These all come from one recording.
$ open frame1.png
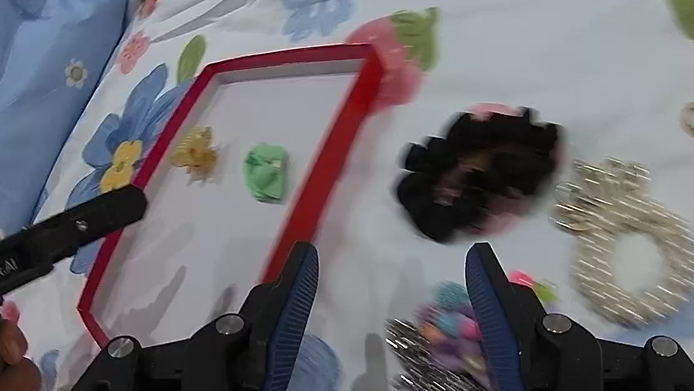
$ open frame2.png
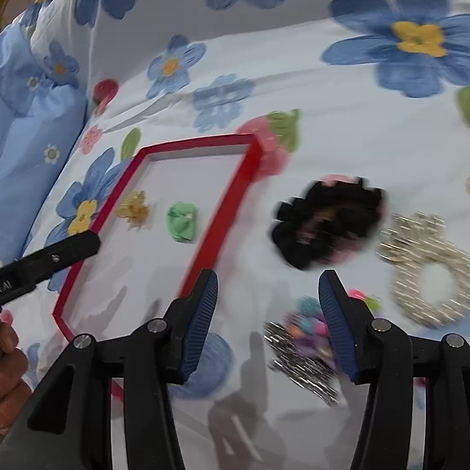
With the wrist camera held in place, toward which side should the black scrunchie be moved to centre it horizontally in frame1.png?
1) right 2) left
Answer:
2) left
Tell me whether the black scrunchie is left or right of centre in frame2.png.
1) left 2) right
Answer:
2) right
